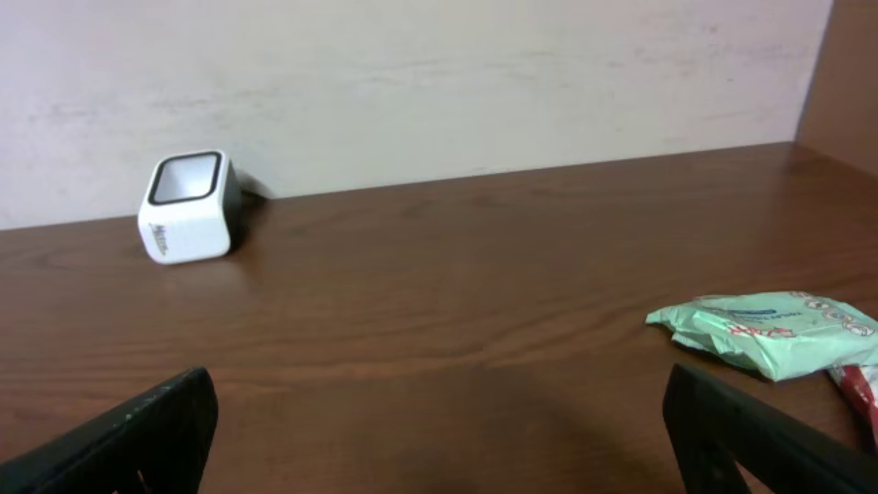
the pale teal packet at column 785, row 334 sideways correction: 0.22 m right
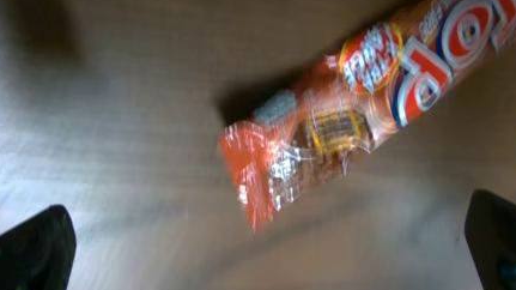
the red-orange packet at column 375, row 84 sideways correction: 0.05 m right
